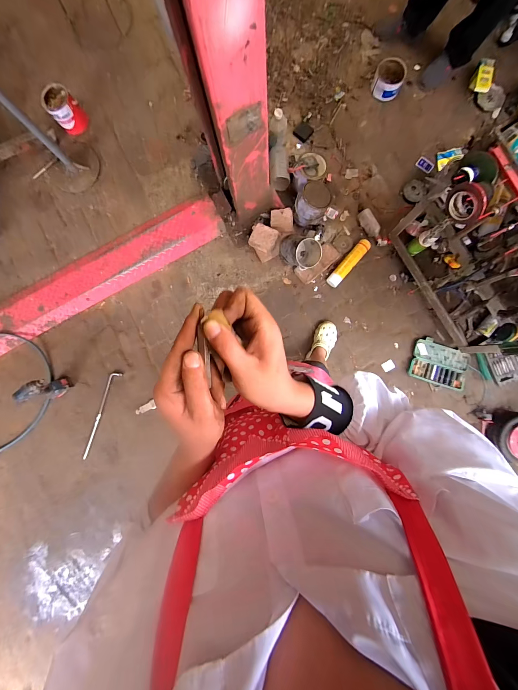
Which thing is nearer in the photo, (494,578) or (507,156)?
(494,578)

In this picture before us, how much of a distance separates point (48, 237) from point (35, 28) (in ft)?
3.893

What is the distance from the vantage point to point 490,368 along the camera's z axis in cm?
135.0

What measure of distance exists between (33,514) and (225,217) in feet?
6.202

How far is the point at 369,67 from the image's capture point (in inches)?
57.21

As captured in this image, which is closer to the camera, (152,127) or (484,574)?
(484,574)

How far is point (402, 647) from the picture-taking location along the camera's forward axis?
0.482 ft

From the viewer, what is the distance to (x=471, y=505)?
0.627 feet

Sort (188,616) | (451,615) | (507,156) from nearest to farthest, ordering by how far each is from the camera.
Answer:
(451,615) < (188,616) < (507,156)

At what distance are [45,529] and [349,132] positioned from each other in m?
2.691

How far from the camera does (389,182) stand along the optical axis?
1.436 metres

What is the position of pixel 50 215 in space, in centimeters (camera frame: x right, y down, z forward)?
(-120.7, -74.8, 158.6)

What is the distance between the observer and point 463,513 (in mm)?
190

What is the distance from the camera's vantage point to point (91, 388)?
1508 mm

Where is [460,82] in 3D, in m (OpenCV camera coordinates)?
(1.039, -1.355, 1.411)

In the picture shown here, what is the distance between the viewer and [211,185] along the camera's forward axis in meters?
1.488

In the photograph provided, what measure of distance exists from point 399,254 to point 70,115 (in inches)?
74.72

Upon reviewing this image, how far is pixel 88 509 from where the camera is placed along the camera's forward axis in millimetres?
1493

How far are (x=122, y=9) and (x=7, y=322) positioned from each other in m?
1.863

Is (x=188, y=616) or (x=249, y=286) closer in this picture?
(x=188, y=616)

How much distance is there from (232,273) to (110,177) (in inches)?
35.65

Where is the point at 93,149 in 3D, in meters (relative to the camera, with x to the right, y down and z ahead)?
(-0.954, -1.129, 1.582)

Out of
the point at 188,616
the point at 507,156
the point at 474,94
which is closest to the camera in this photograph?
the point at 188,616
